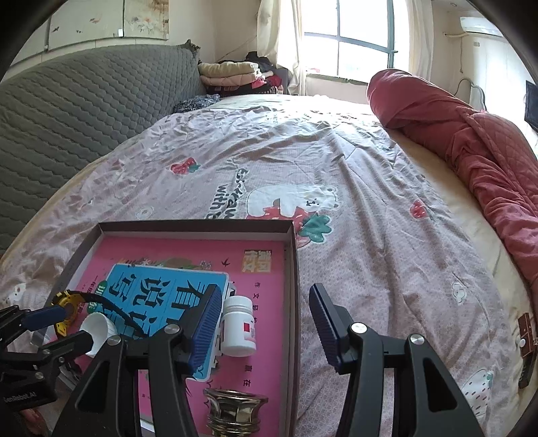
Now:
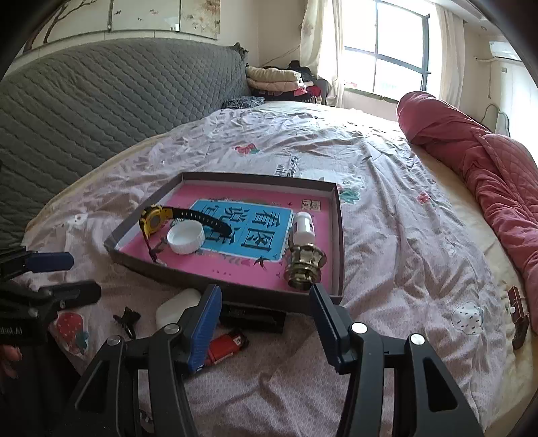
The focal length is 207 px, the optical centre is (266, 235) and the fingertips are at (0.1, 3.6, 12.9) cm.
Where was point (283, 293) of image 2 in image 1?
out of view
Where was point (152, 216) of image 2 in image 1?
[63, 305]
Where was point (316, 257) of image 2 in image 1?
[247, 409]
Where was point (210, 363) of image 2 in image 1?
out of view
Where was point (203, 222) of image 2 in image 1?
[115, 310]
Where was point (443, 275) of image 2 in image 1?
[449, 341]
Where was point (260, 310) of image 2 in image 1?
out of view
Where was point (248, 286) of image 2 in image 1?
out of view
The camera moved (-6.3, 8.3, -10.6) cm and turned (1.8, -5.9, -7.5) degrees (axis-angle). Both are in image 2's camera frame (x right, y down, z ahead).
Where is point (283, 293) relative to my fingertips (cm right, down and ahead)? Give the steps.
In image 1: out of view, so can't triangulate
Depth by eye ≈ 17.0 cm
Right of the camera = (x - centre x) × depth / focal length = (283 - 266) × 17.0 / 207 = 1.4 cm
Down from the camera = (y - centre y) × depth / focal length = (293 - 235) × 17.0 / 207 = 4.8 cm
From the fingertips = (right, down, depth) - fingertips = (1.4, 4.8, 17.0) - (0.1, 3.6, 12.9) = (1.3, 1.2, 4.1) cm
If I closed now, would that point be between the fingertips? no
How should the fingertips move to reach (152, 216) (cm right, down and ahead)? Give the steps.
In image 1: (63, 305)
Lens distortion: too large to triangulate
Depth by eye ≈ 25.9 cm
Right of the camera ≈ -16.2 cm
Down from the camera ≈ -2.7 cm
From the fingertips = (right, down, depth) - fingertips = (-16.2, -2.7, 25.9) - (0.1, 3.6, 12.9) = (-16.3, -6.3, 13.0) cm
If I closed now, would that point be between the fingertips? no
